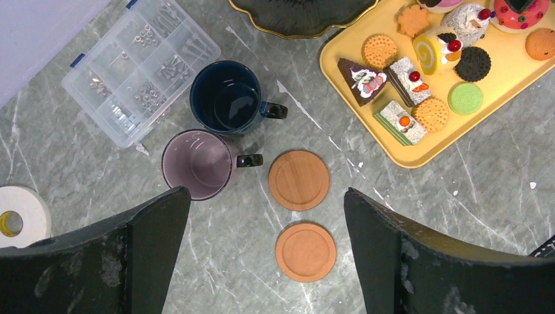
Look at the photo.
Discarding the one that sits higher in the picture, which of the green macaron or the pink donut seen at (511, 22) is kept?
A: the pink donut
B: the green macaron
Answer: B: the green macaron
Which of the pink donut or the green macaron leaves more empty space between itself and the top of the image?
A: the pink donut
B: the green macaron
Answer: B: the green macaron
